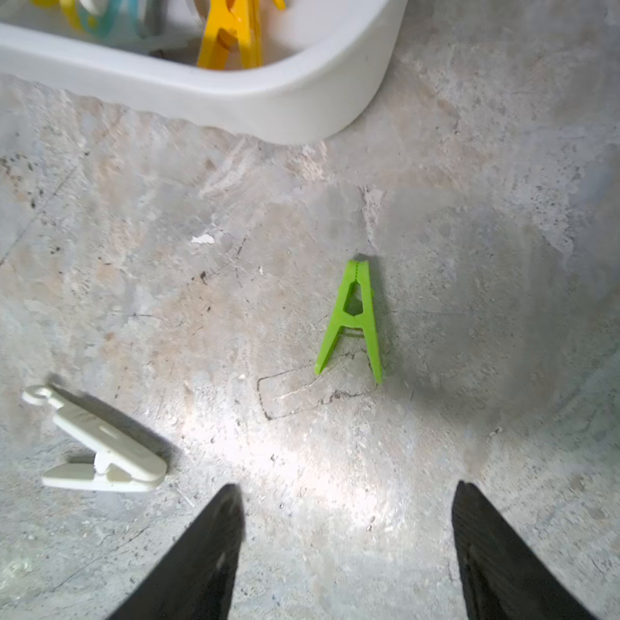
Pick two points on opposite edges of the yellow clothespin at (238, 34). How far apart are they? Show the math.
Real size ~ 2.4 cm
Endpoints: (204, 34), (260, 34)
Apparent size = 260 - 204 = 56 px
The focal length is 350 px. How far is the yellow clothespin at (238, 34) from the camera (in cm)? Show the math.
Distance = focal length * real size / apparent size = 350 * 2.4 / 56 = 15.0 cm
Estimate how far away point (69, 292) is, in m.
0.17
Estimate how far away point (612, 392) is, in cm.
14.4
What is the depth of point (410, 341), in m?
0.15
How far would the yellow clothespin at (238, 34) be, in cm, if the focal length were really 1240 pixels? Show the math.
Distance = focal length * real size / apparent size = 1240 * 2.4 / 56 = 53.1 cm
